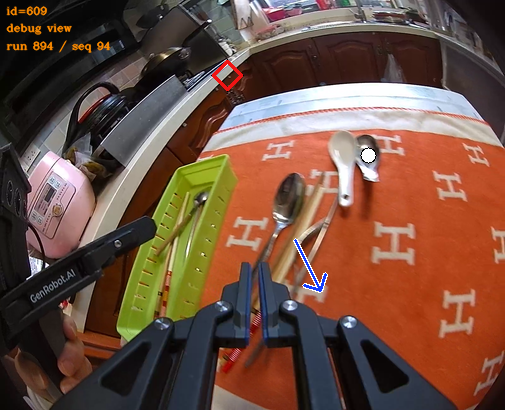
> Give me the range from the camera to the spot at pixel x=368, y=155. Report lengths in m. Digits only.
0.210
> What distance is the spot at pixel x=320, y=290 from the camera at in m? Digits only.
0.168
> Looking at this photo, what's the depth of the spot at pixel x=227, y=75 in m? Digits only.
0.601
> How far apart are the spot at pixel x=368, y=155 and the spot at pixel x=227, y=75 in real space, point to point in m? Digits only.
0.667
